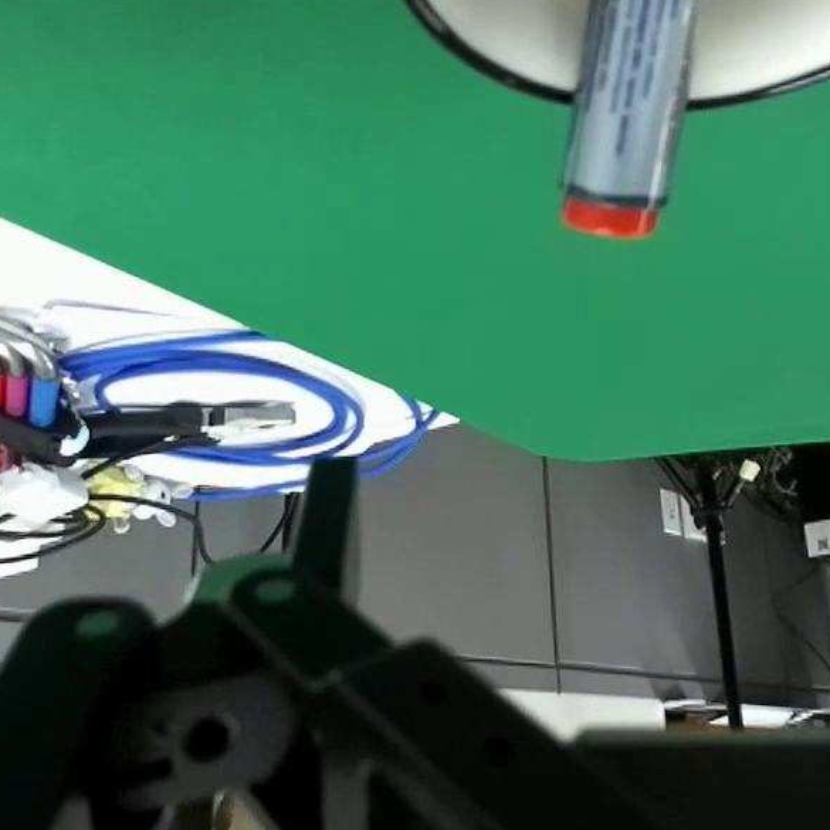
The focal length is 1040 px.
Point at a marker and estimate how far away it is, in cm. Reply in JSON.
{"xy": [637, 51], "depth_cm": 15.6}
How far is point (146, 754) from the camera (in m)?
0.111
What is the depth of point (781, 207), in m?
0.386
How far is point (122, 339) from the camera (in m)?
0.563
